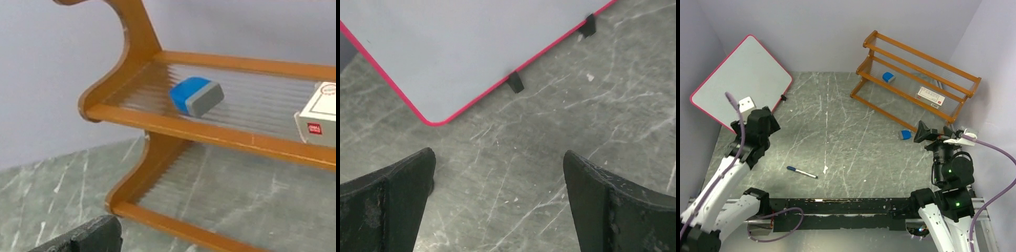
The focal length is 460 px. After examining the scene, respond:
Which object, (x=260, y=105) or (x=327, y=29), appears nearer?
(x=260, y=105)

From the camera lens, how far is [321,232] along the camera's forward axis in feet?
1.644

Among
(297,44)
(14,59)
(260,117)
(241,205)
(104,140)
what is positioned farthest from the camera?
(104,140)

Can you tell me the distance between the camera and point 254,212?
568mm

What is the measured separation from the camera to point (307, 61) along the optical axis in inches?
27.19

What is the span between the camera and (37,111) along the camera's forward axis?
80.8 centimetres

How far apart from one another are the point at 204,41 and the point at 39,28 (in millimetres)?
235

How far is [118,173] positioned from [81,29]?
21.9cm

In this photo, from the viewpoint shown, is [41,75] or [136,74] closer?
[136,74]

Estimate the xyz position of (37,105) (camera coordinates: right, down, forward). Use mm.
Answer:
(-203, -30, 801)

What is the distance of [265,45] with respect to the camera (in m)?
0.688

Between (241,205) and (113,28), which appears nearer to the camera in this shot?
(241,205)

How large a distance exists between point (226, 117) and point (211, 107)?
0.088 ft

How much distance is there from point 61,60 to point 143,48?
0.554 ft

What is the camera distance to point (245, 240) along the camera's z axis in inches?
21.12

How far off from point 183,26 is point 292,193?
0.294 metres

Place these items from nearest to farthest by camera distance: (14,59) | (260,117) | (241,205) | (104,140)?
1. (260,117)
2. (241,205)
3. (14,59)
4. (104,140)

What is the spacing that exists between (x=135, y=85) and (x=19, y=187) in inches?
12.78

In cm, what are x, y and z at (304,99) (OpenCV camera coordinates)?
(14.2, -2.9, 46.3)

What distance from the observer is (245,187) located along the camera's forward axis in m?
0.611

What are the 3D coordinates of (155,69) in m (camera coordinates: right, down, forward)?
(-0.012, -0.073, 0.626)

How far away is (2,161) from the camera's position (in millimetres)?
876

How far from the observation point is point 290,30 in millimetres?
668
